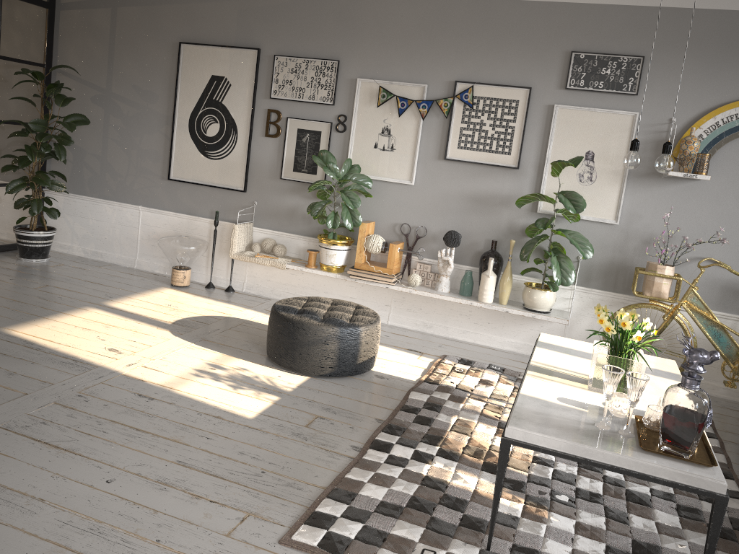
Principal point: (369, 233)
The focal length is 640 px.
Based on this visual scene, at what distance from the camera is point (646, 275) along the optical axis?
14.4ft

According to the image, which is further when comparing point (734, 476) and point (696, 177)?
point (696, 177)

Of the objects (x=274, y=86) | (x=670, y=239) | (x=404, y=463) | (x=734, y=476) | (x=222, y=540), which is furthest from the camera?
(x=274, y=86)

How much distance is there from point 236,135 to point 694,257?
3758 millimetres

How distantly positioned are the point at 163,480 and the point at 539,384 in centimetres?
161

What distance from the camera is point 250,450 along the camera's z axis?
9.50 feet

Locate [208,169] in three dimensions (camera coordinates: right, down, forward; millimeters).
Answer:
(-1435, -568, 5705)

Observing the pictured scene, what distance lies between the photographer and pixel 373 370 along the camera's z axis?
13.5ft

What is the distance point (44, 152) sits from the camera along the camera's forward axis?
557 cm

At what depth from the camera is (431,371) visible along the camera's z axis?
4.20 m

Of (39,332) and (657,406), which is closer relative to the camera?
(657,406)

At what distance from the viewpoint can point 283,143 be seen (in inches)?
215

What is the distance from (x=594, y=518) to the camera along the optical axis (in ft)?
8.73

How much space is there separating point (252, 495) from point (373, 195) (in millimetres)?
3053

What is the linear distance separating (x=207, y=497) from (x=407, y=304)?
9.57ft

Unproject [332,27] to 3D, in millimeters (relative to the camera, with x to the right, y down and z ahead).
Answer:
(-304, -1683, 5223)

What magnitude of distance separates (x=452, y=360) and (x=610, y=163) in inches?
71.2

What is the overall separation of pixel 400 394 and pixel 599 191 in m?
2.12

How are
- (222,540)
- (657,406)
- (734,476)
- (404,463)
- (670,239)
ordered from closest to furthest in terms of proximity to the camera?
(222,540), (657,406), (404,463), (734,476), (670,239)

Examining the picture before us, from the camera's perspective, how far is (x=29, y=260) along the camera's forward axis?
5.78 m

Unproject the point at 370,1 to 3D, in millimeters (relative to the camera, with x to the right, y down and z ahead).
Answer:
(9, -1855, 5095)

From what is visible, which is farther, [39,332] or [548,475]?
[39,332]

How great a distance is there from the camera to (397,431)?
3232 millimetres
